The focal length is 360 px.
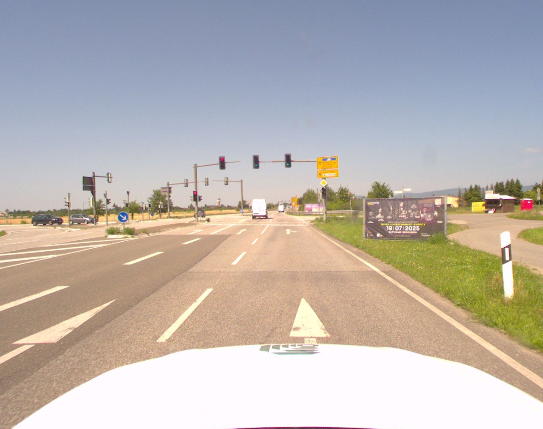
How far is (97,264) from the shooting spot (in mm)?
10502

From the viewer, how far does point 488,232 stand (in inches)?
861

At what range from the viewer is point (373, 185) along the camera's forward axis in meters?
66.0

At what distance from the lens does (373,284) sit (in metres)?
7.10

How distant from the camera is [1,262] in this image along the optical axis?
37.1 feet

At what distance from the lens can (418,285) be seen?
22.8ft

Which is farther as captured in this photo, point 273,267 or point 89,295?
point 273,267

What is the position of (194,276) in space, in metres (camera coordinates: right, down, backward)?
(-1.78, 1.42, -8.54)

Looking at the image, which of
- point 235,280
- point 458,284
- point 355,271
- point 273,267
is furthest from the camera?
point 273,267

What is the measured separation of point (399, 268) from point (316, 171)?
2731 cm

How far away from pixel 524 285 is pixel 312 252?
282 inches

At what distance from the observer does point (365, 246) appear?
43.1 ft

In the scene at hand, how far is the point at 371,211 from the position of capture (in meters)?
16.2

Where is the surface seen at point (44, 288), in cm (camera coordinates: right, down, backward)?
(-452, 144, -745)

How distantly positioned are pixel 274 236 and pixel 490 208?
47602 mm

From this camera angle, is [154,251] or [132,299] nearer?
[132,299]

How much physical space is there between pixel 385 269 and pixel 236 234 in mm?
13977

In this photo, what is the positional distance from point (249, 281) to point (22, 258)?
894cm

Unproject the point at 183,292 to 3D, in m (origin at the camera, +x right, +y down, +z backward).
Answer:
(-1.61, 1.42, -6.79)

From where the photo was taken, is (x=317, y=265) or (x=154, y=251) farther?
(x=154, y=251)

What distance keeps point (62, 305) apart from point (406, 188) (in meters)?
34.0

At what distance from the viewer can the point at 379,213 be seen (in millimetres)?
15973

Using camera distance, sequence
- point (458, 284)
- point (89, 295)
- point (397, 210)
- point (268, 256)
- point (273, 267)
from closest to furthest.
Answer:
point (458, 284), point (89, 295), point (273, 267), point (268, 256), point (397, 210)
